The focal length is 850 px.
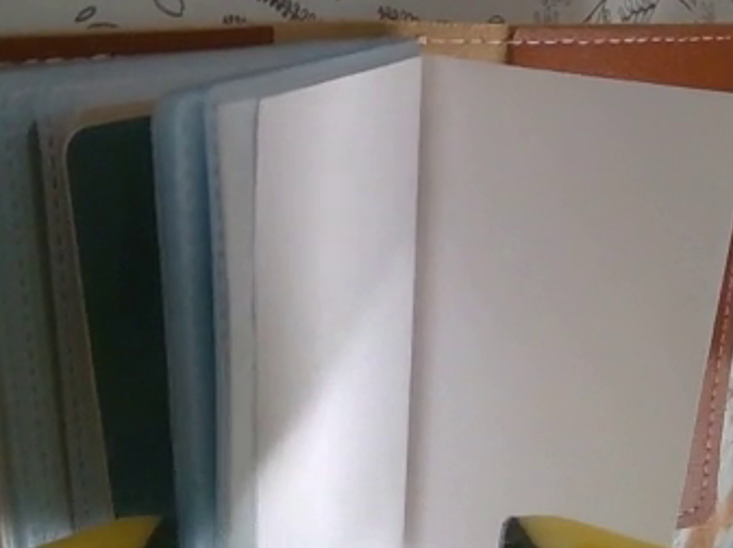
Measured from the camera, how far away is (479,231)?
0.446 feet

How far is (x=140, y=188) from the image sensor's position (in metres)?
0.094

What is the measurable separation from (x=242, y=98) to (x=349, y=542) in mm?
77

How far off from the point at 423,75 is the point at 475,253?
1.16 inches

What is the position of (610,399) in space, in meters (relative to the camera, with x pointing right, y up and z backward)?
(0.037, -0.019, -0.131)

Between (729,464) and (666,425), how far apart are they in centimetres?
25.9

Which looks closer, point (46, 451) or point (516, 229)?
point (46, 451)

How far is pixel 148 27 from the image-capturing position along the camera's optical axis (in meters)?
0.106

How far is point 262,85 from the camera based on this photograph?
0.090 m

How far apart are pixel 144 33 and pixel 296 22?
0.092 ft

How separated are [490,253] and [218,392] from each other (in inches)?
2.34

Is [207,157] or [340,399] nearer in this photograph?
[207,157]

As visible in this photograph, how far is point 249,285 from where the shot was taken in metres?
0.092

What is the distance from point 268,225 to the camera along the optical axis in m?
0.093

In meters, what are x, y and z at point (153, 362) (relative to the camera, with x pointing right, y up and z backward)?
(-0.026, -0.011, -0.101)

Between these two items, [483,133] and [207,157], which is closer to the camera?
[207,157]

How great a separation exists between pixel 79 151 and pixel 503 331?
76 mm

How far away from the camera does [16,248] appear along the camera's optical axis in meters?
0.091

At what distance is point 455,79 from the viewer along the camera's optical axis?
13.1 cm

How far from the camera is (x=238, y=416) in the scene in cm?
9.4

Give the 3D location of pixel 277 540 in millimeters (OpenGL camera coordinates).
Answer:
(-12, -34, -109)
